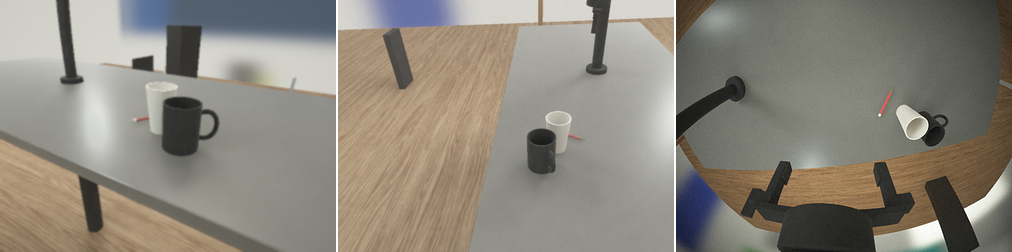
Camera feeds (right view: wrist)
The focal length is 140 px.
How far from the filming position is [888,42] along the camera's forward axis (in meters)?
0.321

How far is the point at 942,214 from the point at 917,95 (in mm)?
2024

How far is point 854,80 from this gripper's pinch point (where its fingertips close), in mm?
299

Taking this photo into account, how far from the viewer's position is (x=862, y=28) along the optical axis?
0.306 metres

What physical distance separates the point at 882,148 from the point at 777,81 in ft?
1.380

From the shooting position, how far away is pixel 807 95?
0.401 m

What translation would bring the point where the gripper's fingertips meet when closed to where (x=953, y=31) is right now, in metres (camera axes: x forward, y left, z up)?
(0.141, -0.358, 0.341)

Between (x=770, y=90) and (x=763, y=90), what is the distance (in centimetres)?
2.6

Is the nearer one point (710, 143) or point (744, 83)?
point (744, 83)

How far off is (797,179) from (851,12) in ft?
6.798

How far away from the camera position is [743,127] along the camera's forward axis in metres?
0.460

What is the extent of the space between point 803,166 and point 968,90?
2.376ft

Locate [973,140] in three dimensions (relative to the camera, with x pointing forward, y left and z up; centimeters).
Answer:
(154.6, -203.7, -23.5)

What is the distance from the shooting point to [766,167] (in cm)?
56.5

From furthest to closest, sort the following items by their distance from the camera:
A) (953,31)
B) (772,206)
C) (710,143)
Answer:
(710,143) > (953,31) > (772,206)

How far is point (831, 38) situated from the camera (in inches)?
12.63

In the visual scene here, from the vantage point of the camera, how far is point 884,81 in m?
0.377

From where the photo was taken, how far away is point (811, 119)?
440 mm

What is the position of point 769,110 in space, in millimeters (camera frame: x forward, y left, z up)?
(424, 250, 54)

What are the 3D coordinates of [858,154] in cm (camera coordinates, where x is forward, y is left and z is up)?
(50.8, -5.3, -10.3)

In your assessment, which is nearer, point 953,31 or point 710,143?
point 953,31

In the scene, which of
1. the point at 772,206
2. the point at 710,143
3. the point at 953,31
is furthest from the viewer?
the point at 710,143

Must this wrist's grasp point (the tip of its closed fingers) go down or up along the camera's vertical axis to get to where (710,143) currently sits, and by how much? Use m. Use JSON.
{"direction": "down", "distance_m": 0.054}

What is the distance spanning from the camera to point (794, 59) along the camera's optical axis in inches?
13.64

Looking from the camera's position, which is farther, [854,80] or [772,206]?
[854,80]

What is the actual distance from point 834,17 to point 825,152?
0.436 metres

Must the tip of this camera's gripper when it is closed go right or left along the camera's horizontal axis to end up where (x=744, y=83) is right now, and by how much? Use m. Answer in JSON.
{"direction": "left", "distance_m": 0.318}
